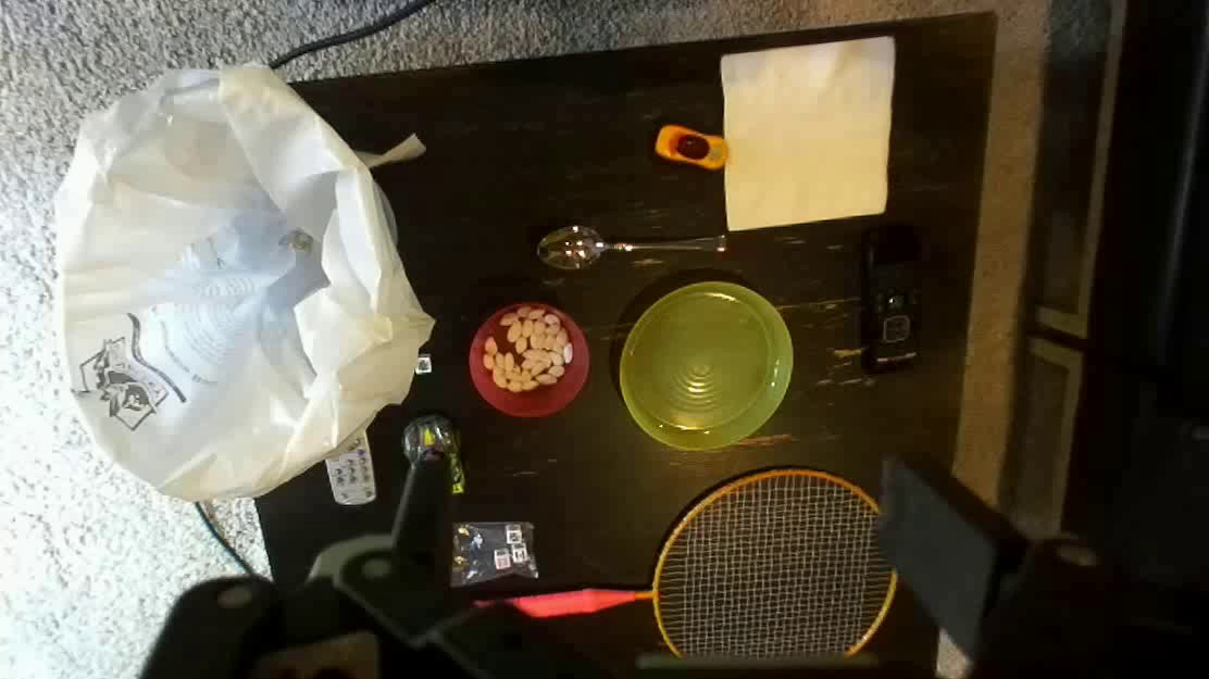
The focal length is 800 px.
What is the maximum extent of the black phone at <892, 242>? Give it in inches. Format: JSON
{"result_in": 6}
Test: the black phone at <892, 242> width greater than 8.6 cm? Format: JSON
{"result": false}
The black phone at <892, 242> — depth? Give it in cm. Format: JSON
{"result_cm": 81}
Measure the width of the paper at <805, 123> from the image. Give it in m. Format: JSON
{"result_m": 0.16}
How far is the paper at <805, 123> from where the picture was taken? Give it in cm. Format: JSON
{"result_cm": 78}
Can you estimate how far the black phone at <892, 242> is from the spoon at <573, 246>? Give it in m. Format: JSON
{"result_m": 0.32}
